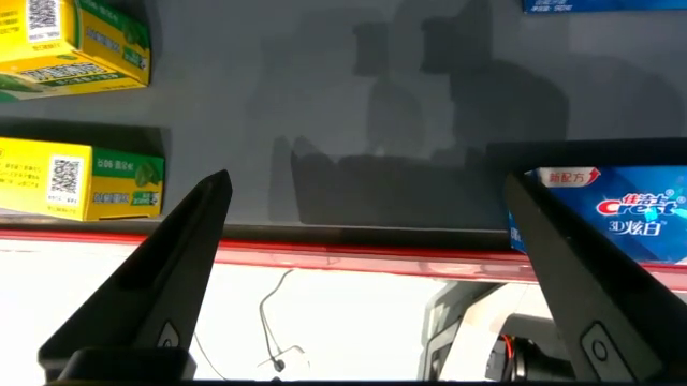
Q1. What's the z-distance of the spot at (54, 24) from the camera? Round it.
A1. 6 inches.

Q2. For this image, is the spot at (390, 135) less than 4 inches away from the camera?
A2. No.

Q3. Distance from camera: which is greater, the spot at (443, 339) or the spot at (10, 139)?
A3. The spot at (443, 339).

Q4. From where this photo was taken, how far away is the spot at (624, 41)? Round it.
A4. 6 inches.

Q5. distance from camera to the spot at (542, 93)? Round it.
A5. 6 inches.

